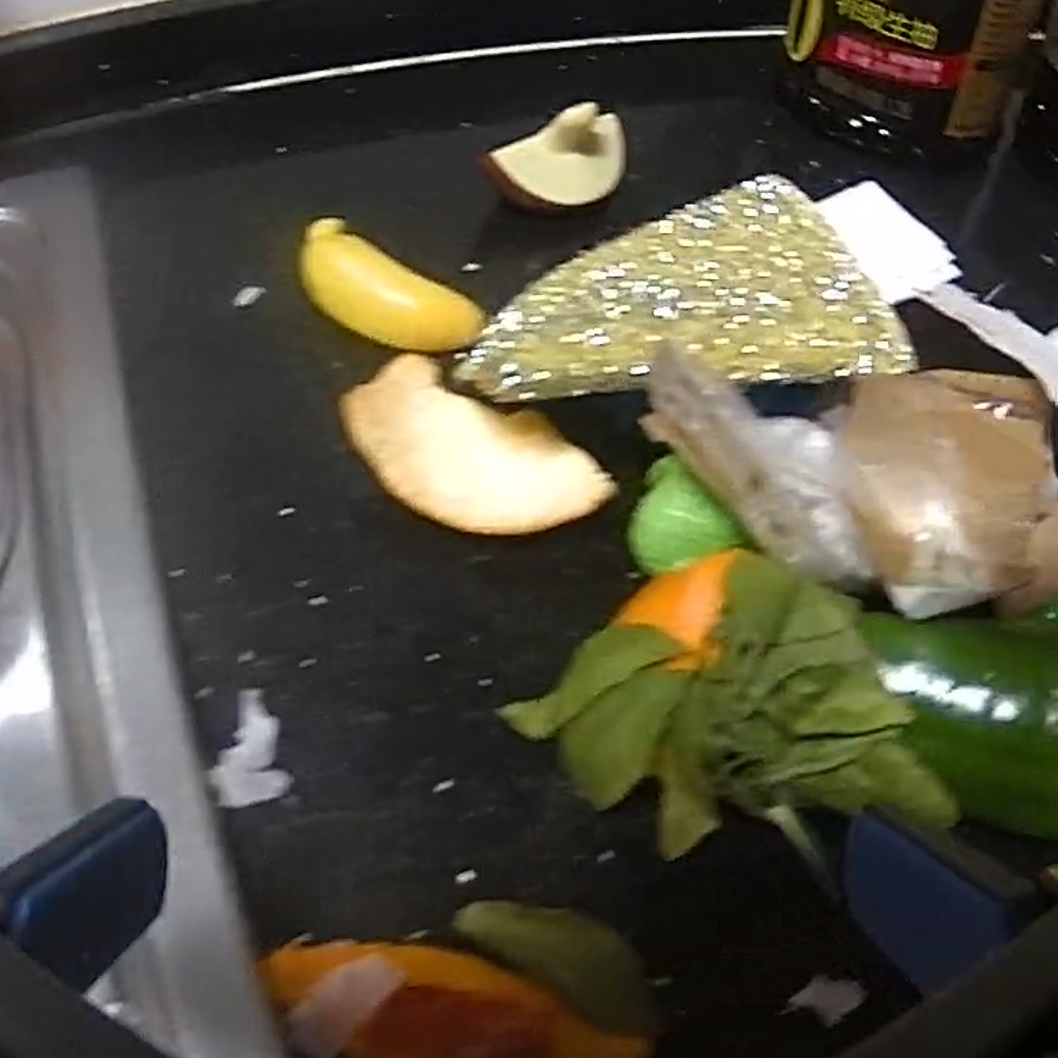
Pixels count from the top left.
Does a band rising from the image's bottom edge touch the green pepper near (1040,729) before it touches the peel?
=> yes
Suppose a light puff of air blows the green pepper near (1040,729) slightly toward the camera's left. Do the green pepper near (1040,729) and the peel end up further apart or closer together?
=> closer together
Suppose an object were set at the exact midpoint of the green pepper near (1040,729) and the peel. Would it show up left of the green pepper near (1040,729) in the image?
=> yes
